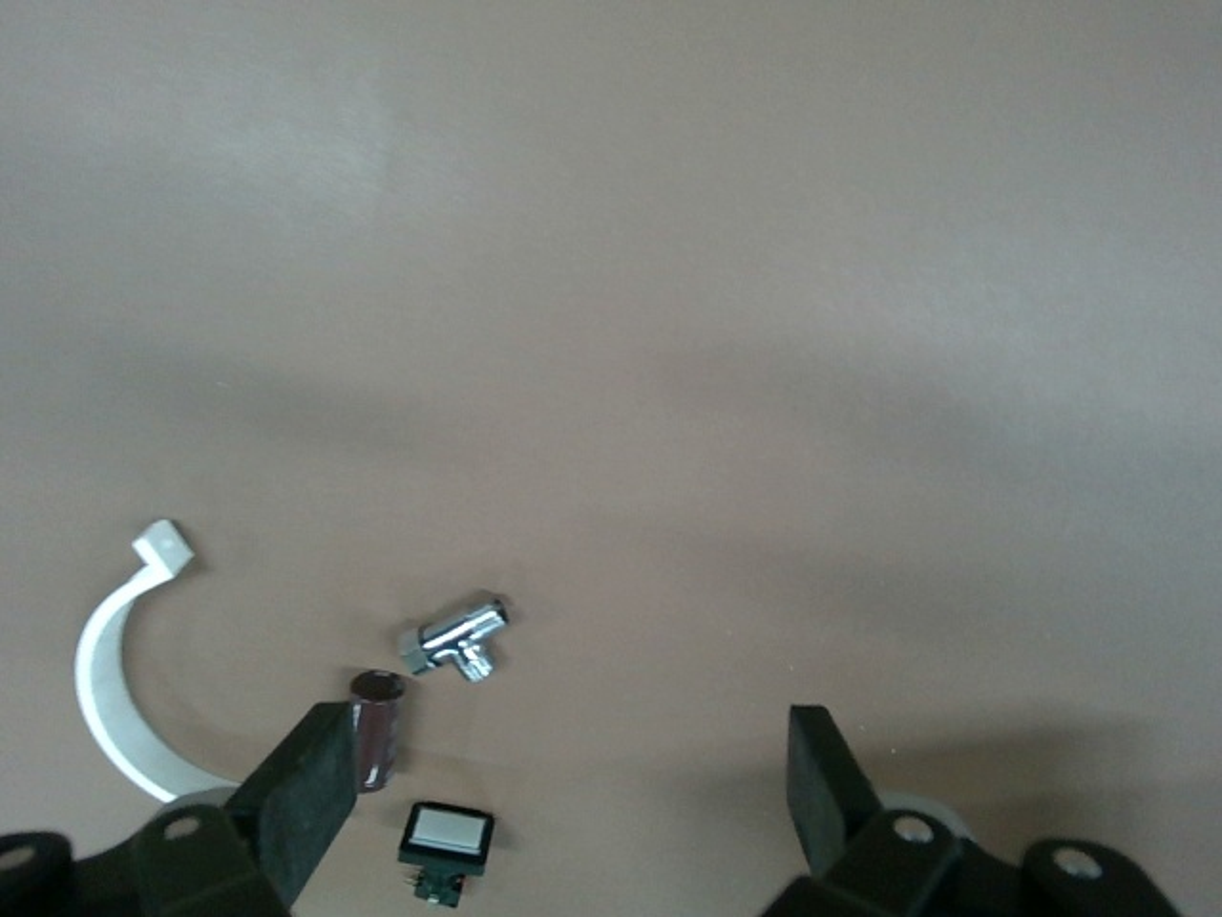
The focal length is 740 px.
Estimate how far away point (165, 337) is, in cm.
37.2
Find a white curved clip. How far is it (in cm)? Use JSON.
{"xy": [119, 684], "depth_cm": 41.9}
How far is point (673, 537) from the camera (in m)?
0.400
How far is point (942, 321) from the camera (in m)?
0.371
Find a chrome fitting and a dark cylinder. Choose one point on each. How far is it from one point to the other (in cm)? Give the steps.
Chrome fitting: pixel (459, 637), depth ≈ 39.5 cm
Dark cylinder: pixel (375, 723), depth ≈ 40.3 cm
Offset across the image ≈ 6.8 cm
Depth offset = 40.3 - 39.5 = 0.8 cm
Straight-line distance = √(offset across the image² + depth offset²) = √(6.8² + 0.8²) = 6.8 cm
